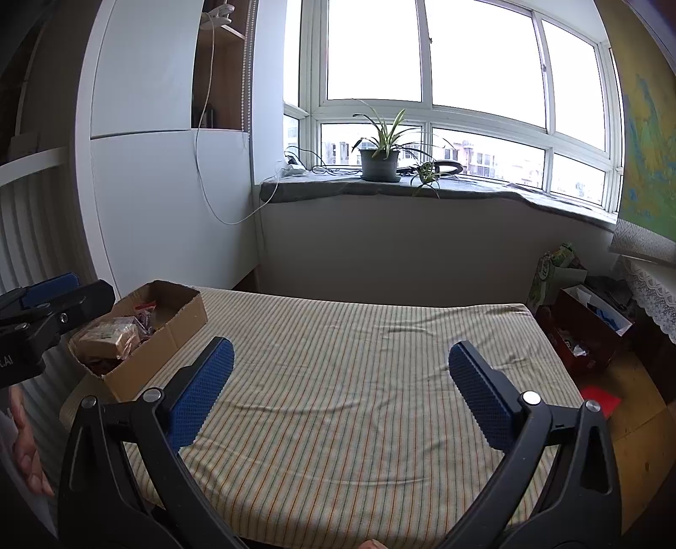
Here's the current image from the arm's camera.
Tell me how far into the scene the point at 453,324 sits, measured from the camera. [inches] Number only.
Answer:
17.2
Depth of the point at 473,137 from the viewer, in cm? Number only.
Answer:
130.9
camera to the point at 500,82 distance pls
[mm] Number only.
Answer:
1103
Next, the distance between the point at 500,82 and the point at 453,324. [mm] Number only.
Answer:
1666
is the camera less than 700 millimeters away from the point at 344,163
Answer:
No
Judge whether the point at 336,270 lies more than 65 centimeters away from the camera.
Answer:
Yes
